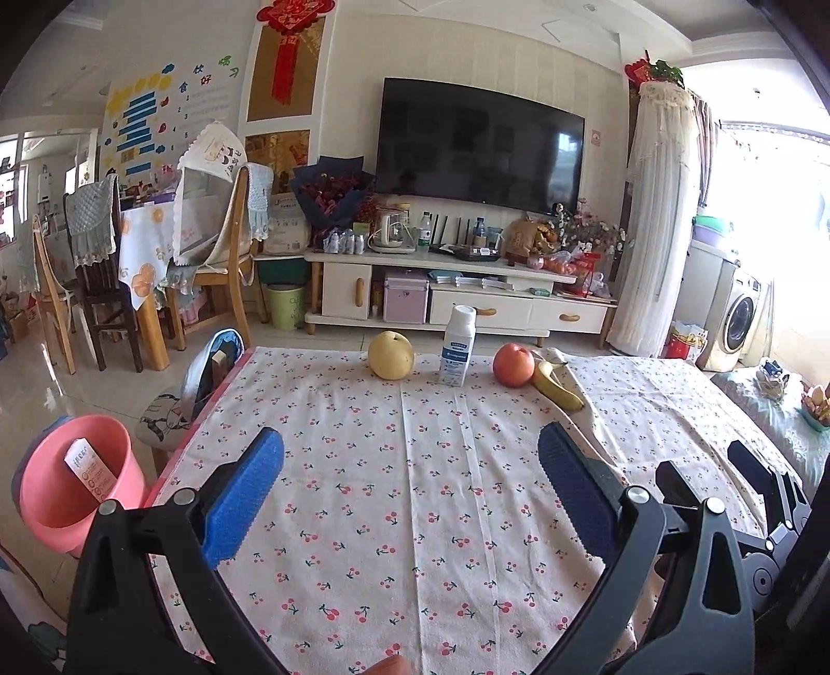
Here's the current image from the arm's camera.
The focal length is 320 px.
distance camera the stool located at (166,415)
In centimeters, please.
61.9 centimeters.
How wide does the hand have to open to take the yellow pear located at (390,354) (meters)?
0.079 meters.
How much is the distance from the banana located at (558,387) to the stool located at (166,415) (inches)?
35.2 inches.
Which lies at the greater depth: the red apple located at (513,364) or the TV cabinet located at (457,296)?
The TV cabinet.
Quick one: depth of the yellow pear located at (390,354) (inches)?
20.6 inches.
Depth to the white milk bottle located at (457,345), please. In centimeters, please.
51.8 centimeters.
